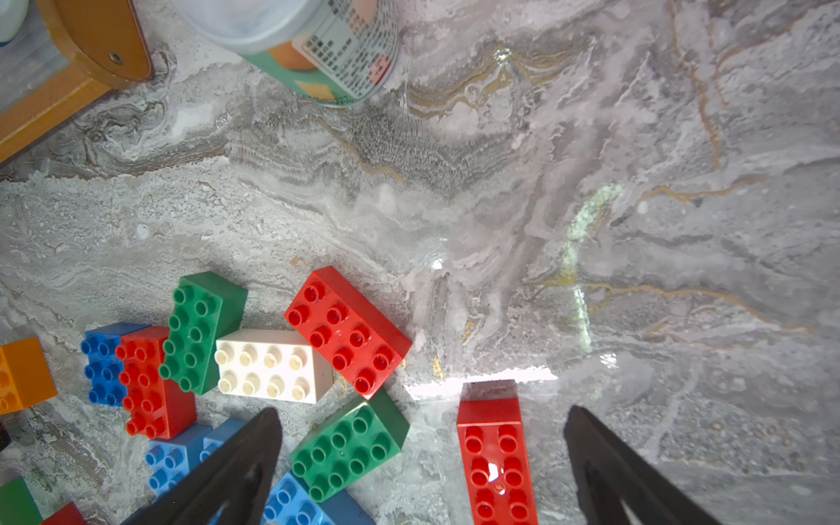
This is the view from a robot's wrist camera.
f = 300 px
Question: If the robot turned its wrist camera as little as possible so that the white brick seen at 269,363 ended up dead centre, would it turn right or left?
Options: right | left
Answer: left

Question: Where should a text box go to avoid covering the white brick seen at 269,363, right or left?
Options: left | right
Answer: right

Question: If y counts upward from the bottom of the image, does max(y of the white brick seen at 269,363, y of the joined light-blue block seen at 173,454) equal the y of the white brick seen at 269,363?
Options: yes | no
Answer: yes

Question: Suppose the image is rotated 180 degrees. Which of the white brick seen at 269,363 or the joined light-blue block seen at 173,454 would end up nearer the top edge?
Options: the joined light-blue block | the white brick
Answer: the joined light-blue block

